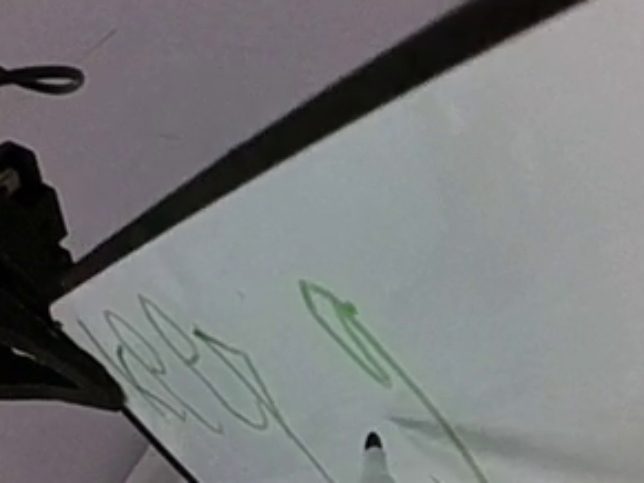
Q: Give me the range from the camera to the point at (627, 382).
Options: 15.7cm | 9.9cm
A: 9.9cm
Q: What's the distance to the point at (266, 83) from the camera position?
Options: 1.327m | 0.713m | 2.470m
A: 0.713m
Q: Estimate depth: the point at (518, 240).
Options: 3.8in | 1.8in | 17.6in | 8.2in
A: 3.8in
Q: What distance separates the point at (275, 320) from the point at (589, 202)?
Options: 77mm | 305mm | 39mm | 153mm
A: 77mm
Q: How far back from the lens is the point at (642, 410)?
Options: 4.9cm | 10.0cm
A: 10.0cm
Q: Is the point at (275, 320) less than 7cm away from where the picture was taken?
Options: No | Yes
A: No
